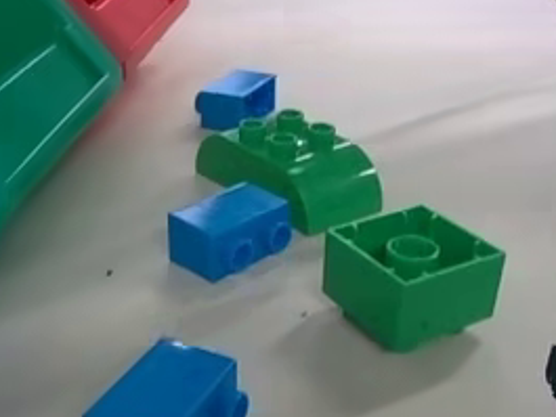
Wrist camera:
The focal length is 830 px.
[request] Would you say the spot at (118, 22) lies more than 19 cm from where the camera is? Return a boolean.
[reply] True
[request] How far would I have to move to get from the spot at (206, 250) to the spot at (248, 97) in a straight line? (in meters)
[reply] 0.114
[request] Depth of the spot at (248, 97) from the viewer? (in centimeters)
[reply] 33.6
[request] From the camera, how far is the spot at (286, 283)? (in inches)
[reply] 9.4
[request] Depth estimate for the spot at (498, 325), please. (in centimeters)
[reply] 21.9
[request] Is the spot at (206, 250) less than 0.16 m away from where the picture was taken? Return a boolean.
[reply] False
